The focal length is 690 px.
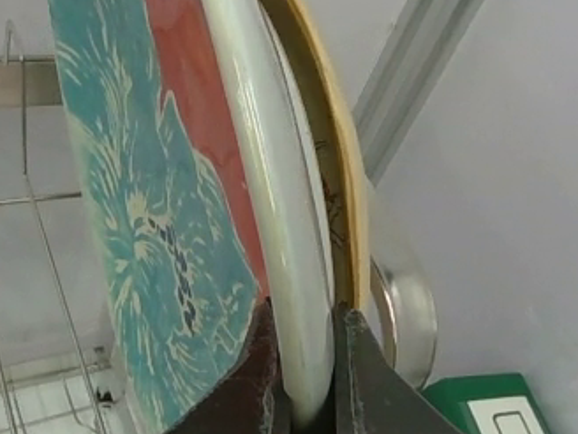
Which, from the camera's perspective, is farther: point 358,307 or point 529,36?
point 529,36

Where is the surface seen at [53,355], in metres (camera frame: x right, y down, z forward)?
(-0.193, 0.114, 0.575)

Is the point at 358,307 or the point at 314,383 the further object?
the point at 358,307

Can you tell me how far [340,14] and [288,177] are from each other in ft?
1.104

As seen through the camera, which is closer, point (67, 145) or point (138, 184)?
point (138, 184)

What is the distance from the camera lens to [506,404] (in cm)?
38.2

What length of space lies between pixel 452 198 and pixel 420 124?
56 millimetres

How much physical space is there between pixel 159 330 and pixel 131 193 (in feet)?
0.151

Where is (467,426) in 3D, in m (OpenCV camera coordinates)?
(0.095, 0.111, 0.359)

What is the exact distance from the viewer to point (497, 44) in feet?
1.296

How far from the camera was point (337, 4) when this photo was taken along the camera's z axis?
398 millimetres

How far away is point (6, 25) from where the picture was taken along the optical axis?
325 mm

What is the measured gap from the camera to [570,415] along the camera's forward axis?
14.87 inches

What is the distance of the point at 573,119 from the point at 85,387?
463 millimetres

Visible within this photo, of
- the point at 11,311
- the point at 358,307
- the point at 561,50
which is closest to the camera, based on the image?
the point at 358,307

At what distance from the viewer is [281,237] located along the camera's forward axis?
0.091 meters

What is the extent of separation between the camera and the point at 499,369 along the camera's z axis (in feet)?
1.382

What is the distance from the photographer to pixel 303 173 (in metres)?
0.094

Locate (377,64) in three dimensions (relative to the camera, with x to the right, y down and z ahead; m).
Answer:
(0.058, -0.099, 0.449)

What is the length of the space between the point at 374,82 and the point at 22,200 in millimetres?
233

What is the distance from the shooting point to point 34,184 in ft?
1.363

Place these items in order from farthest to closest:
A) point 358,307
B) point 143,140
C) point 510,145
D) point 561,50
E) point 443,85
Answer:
1. point 443,85
2. point 510,145
3. point 561,50
4. point 143,140
5. point 358,307

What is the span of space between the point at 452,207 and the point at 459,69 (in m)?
0.087
